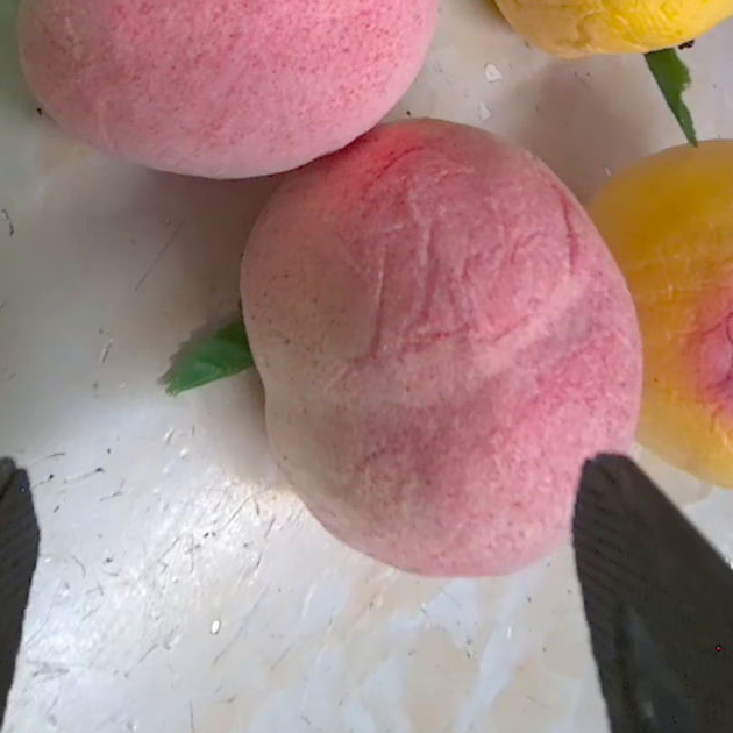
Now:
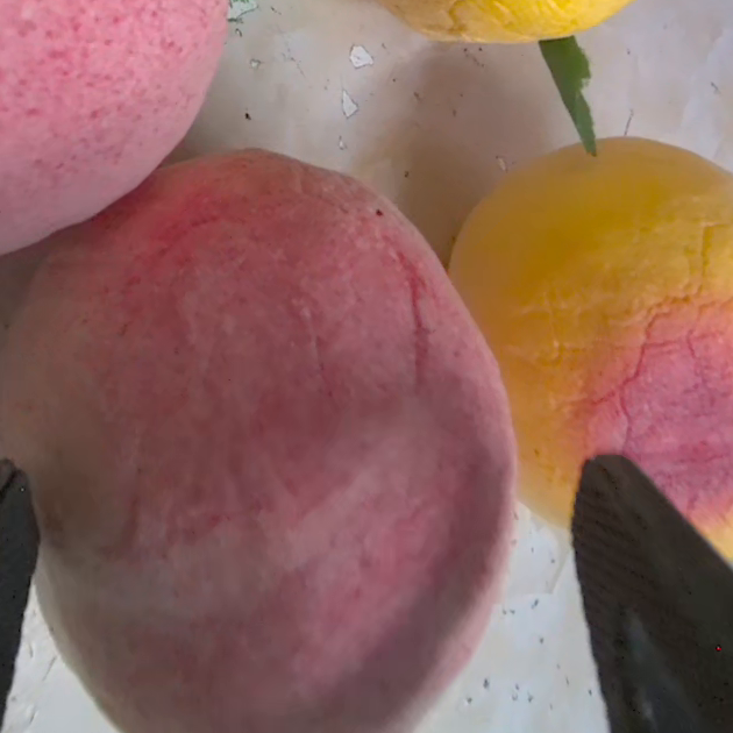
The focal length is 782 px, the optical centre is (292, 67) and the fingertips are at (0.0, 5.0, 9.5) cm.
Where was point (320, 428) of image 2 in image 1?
[508, 282]
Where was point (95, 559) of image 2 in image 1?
[346, 368]
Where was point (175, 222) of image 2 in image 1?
[391, 151]
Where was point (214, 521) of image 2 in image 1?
[436, 337]
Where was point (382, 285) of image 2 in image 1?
[543, 199]
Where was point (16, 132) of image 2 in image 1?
[335, 63]
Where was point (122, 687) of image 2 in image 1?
[362, 465]
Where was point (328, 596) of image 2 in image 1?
[516, 397]
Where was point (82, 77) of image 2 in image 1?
[374, 30]
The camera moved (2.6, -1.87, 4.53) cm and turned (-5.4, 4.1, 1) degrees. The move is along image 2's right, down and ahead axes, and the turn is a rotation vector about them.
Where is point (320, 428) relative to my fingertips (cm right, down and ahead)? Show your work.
Match in image 1: (508, 282)
Lens distortion: small
Without the rotation = (508, 282) rotated by (5.4, -4.1, -1) degrees = (448, 198)
Shift in y = 198 − 428 = -230 px
Pixels from centre = 198 − 67 = 131 px
Depth = (focal length × move down − pixels from centre × move ahead) / shift = (782 × (-1.87) − 131 × 4.53) / (-230) = (-1462.34 − 593.43) / (-230) = -2055.77 / (-230) = 8.9 cm
Right of the camera ≈ 0.3 cm
Down from the camera ≈ 3.9 cm
From the fingertips = (right, down, depth) − fingertips = (0.3, 3.9, 8.9) − (0.0, 5.0, 9.5) = (0.3, -1.1, -0.6) cm
Between the fingers? maybe
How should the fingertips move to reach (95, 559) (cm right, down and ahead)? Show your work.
Match in image 1: (346, 368)
Lens distortion: small
Without the rotation = (346, 368) rotated by (5.4, -4.1, -1) degrees = (294, 285)
Shift in y = 285 − 559 = -274 px
Pixels from centre = 285 − 67 = 218 px
Depth = (focal length × move down − pixels from centre × move ahead) / shift = (782 × (-1.87) − 218 × 4.53) / (-274) = (-1462.34 − 987.54) / (-274) = -2449.88 / (-274) = 8.9 cm
Right of the camera ≈ -2.3 cm
Down from the camera ≈ 5.3 cm
From the fingertips = (right, down, depth) − fingertips = (-2.3, 5.3, 8.9) − (0.0, 5.0, 9.5) = (-2.3, 0.3, -0.6) cm
Between the fingers? maybe
